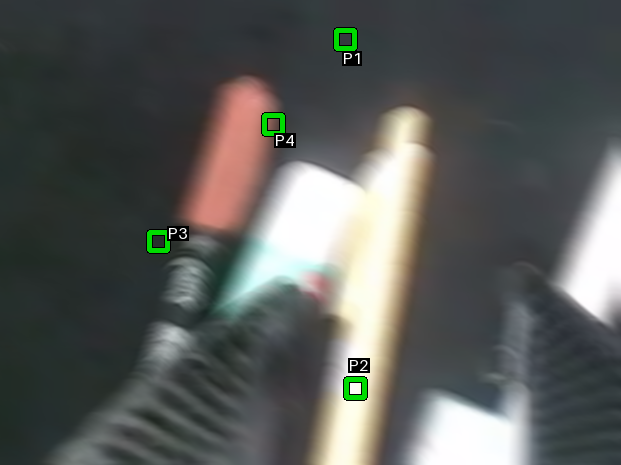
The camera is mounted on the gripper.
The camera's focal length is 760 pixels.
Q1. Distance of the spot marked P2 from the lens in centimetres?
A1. ~20.0 cm

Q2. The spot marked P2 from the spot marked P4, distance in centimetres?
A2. ~7.4 cm

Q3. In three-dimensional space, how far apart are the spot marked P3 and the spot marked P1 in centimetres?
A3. ~7.6 cm

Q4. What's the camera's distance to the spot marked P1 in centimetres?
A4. ~21.0 cm

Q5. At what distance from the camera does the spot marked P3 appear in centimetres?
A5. ~20.8 cm

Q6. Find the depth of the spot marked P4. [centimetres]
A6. ~20.9 cm

